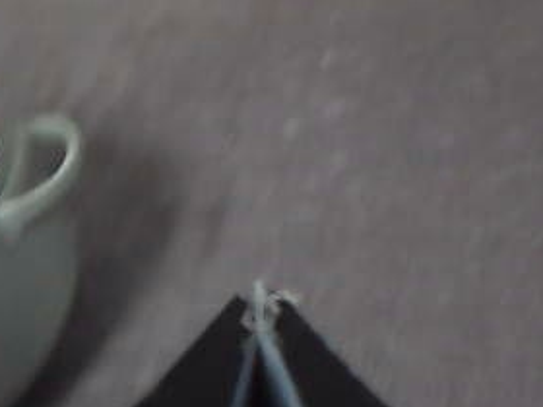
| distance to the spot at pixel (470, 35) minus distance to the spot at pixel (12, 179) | 0.213m |
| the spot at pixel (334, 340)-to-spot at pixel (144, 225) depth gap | 0.090m |
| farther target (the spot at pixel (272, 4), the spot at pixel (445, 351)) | the spot at pixel (272, 4) |
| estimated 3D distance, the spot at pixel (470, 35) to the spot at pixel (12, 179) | 0.363m |
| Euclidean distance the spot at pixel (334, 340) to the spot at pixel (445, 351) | 0.057m |
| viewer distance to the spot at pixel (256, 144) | 0.594m |
